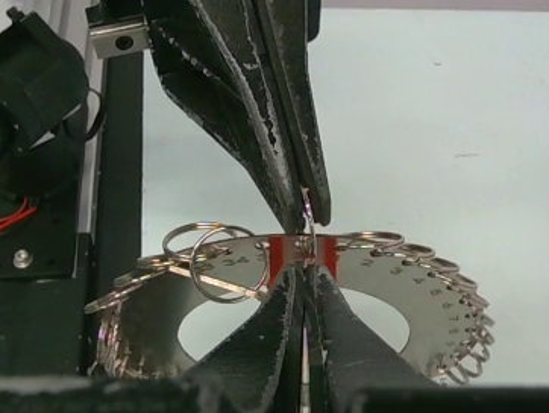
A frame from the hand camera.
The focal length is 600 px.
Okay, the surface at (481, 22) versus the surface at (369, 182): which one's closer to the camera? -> surface at (369, 182)
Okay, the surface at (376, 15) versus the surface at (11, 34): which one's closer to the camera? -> surface at (11, 34)
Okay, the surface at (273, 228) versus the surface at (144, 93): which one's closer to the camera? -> surface at (273, 228)
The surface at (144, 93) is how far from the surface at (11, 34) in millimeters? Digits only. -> 190
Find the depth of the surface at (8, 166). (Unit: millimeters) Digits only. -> 470
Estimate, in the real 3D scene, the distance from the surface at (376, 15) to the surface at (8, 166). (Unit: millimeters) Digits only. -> 465
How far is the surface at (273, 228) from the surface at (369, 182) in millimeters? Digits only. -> 113
